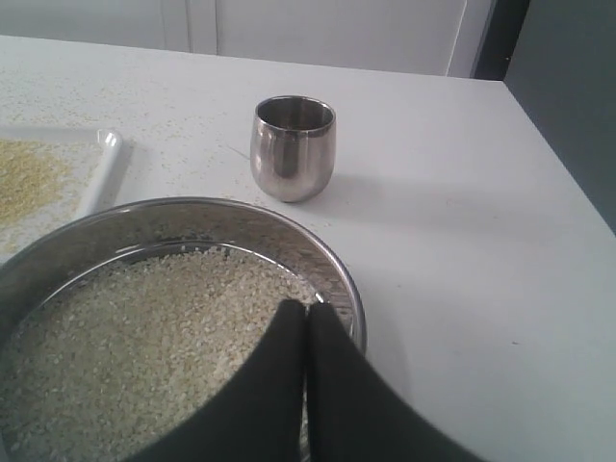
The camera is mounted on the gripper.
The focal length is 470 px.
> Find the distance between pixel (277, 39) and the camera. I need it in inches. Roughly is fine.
41 in.
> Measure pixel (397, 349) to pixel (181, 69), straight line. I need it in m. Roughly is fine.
Approximately 0.51 m.
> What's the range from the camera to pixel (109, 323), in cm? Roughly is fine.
Its depth is about 30 cm.
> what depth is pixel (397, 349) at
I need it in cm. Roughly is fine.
Approximately 31 cm.
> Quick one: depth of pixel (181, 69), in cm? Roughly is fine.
Depth: 66 cm.
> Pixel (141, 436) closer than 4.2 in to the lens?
no
